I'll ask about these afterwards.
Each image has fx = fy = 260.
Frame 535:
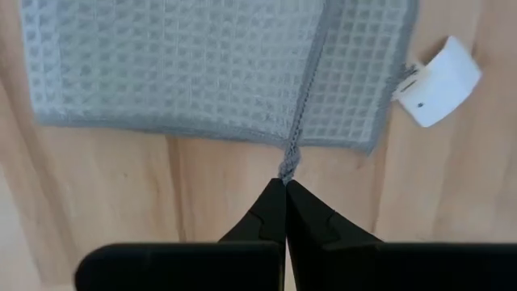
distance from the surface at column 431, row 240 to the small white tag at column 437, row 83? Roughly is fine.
about 114 mm
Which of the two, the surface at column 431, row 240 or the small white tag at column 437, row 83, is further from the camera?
the surface at column 431, row 240
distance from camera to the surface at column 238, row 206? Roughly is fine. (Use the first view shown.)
about 169 mm
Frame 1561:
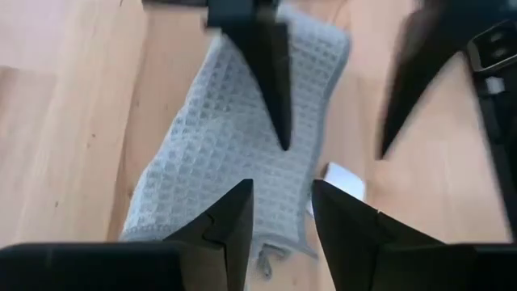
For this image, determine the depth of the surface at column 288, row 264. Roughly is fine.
about 177 mm
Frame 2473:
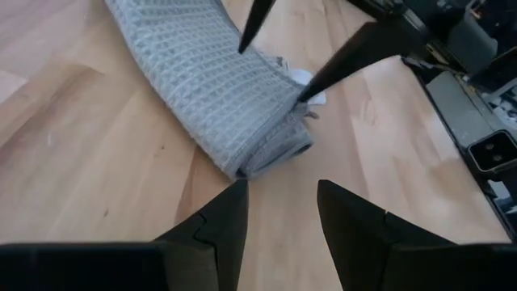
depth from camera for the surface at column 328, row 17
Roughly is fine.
about 436 mm
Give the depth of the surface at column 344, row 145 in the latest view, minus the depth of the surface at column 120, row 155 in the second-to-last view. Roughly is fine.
65 mm
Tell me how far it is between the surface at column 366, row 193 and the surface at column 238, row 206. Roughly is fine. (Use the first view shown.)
about 86 mm
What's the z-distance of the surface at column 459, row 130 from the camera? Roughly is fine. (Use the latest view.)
about 401 mm
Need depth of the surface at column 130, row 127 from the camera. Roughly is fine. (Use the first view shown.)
about 141 mm
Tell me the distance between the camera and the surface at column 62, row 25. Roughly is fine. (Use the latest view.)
about 166 mm
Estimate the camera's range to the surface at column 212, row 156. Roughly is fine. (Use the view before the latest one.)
about 146 mm
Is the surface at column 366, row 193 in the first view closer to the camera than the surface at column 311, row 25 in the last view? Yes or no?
yes
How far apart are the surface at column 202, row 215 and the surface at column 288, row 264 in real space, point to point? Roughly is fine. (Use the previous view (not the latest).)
about 124 mm
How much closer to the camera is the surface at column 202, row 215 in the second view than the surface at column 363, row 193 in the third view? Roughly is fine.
132 mm
